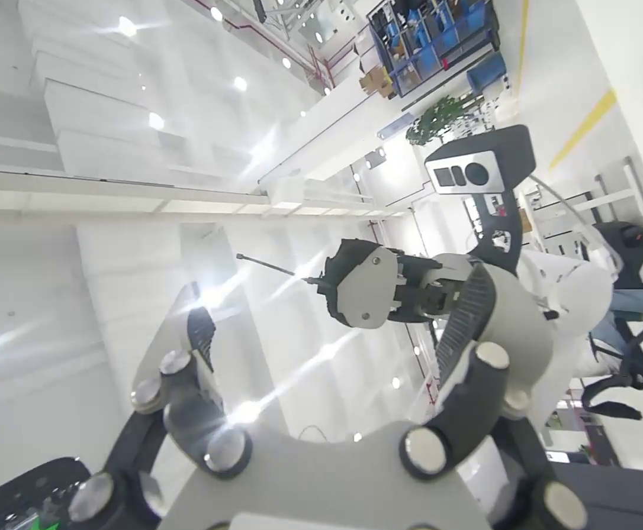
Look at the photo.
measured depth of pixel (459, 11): 3.611 meters.
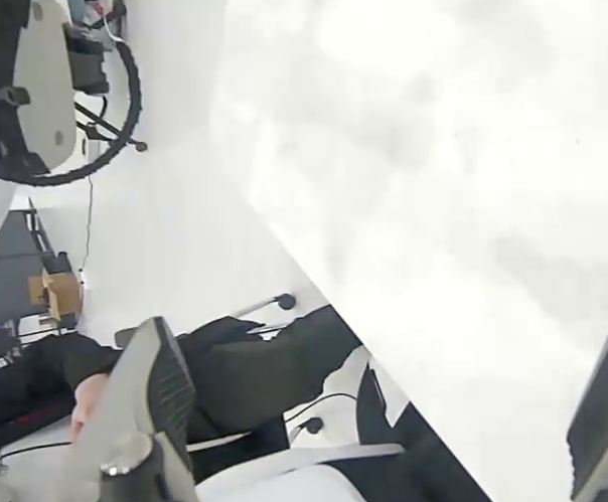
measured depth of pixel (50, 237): 4.819 meters.
